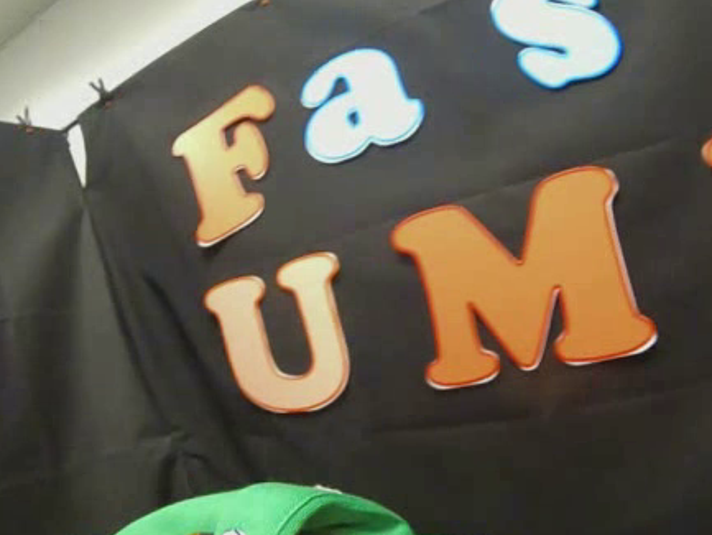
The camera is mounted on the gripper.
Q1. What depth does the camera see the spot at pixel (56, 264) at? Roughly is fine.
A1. It's about 118 cm away.

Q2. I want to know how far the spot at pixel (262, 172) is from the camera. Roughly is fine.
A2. The depth is 112 cm.

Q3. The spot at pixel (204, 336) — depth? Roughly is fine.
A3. I'd estimate 120 cm.

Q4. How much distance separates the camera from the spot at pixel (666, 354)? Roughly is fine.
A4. Depth: 71 cm.

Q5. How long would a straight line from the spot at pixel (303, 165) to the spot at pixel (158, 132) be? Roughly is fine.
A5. Close to 51 cm.

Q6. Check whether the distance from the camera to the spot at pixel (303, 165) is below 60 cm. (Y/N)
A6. N

